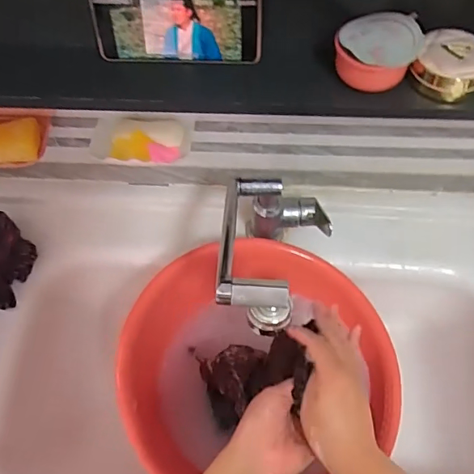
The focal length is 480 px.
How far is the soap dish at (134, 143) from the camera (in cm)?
61.5
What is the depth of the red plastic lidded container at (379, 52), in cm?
46.8
